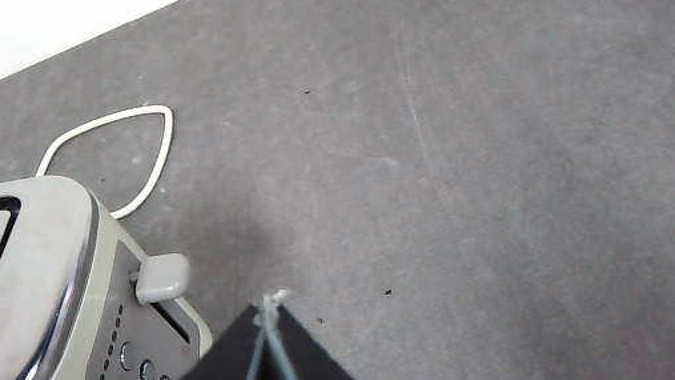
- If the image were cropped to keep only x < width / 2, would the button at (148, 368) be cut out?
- no
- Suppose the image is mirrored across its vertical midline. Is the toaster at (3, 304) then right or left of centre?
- right
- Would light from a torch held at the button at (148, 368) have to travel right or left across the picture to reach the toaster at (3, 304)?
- left
